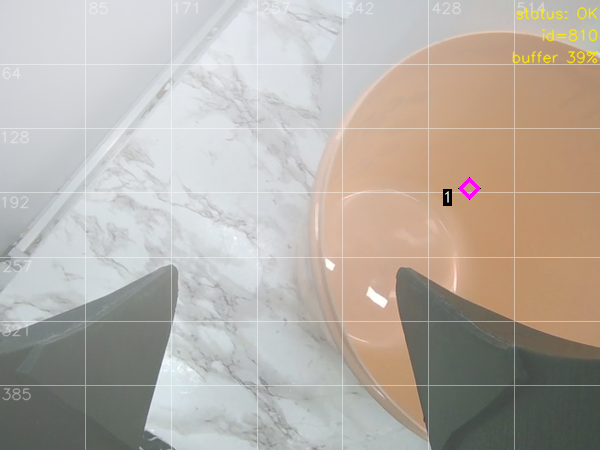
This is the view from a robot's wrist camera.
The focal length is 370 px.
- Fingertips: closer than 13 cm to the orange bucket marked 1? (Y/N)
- N
